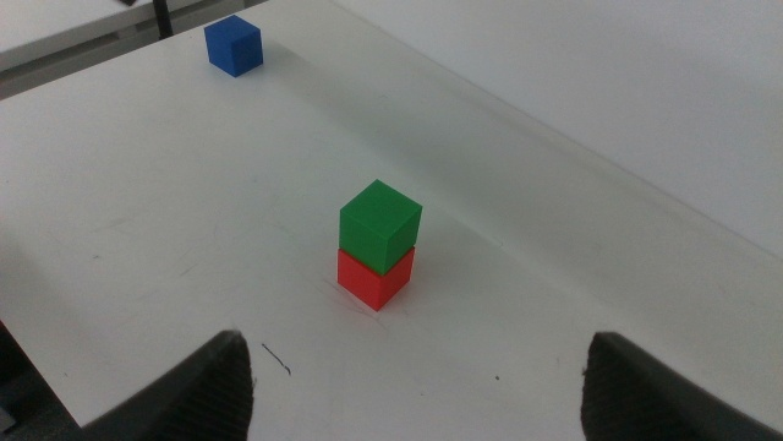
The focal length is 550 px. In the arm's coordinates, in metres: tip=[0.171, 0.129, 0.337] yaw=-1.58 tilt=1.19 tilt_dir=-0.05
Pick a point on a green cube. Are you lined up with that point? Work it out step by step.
Green cube: at (382, 214)
Going straight down, the gripper lands: below the picture
Offset right in the picture ≈ 0.004 m
Offset up in the picture ≈ 0.273 m
Picture right, in the arm's axes = (cos(yaw), sin(yaw)) = (cos(-1.58), sin(-1.58)) = (-0.009, -1.000)
Picture up, in the arm's axes = (-sin(yaw), cos(yaw)) = (1.000, -0.009)
Move = offset right × picture right + offset up × picture up = 0.004 × (-0.009, -1.000) + 0.273 × (1.000, -0.009) = (0.273, -0.006) m
Target = tip + move = (0.171, 0.129) + (0.273, -0.006) = (0.444, 0.123) m
Length of the move = √(0.273² + (-0.006)²) = 0.273 m
Lined up (within 0.02 m)? 0.273 ≥ 0.02, so no
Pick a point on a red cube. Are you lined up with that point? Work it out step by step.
Red cube: at (373, 287)
Going straight down, the gripper lands: below the picture
Offset right in the picture ≈ 0.004 m
Offset up in the picture ≈ 0.257 m
Picture right, in the arm's axes = (cos(yaw), sin(yaw)) = (cos(-1.58), sin(-1.58)) = (-0.009, -1.000)
Picture up, in the arm's axes = (-sin(yaw), cos(yaw)) = (1.000, -0.009)
Move = offset right × picture right + offset up × picture up = 0.004 × (-0.009, -1.000) + 0.257 × (1.000, -0.009) = (0.257, -0.006) m
Target = tip + move = (0.171, 0.129) + (0.257, -0.006) = (0.428, 0.123) m
Length of the move = √(0.257² + (-0.006)²) = 0.257 m
Lined up (within 0.02 m)? 0.257 ≥ 0.02, so no
